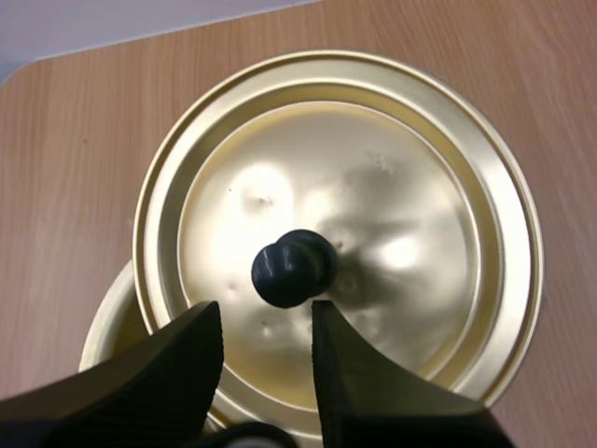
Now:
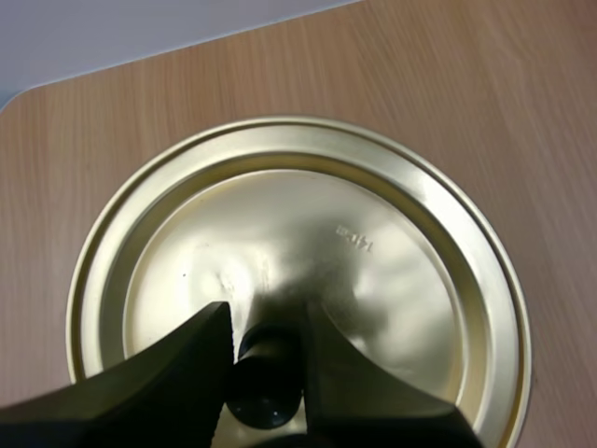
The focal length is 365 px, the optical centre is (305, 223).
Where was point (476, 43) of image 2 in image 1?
[505, 34]
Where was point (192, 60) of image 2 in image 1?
[204, 39]
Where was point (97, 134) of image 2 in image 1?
[98, 108]
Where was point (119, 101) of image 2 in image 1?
[125, 76]
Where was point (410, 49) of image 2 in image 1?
[434, 37]
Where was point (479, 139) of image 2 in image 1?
[505, 134]
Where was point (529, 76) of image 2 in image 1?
[563, 70]
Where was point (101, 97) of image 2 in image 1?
[107, 71]
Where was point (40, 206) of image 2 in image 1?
[31, 178]
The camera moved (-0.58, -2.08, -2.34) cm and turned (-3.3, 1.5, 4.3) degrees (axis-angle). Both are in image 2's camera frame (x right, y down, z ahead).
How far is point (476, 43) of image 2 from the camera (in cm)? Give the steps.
In image 1: (505, 34)
Lens distortion: small
Without the rotation = (505, 34) rotated by (3.3, -1.5, -4.3) degrees = (483, -5)
Parallax in y = -5 - 43 = -48 px
Pixels from centre = -5 - 223 = -228 px
Depth = (focal length * move down - pixels from centre * move ahead) / parallax = (365 * (-2.08) - (-228) * (-2.34)) / (-48) = (-759.2 - 533.52) / (-48) = -1292.72 / (-48) = 26.9 cm
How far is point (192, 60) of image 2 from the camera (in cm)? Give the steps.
In image 1: (204, 39)
Lens distortion: small
Without the rotation = (204, 39) rotated by (3.3, -1.5, -4.3) degrees = (175, 19)
Parallax in y = 19 - 60 = -41 px
Pixels from centre = 19 - 223 = -204 px
Depth = (focal length * move down - pixels from centre * move ahead) / parallax = (365 * (-2.08) - (-204) * (-2.34)) / (-41) = (-759.2 - 477.36) / (-41) = -1236.56 / (-41) = 30.2 cm
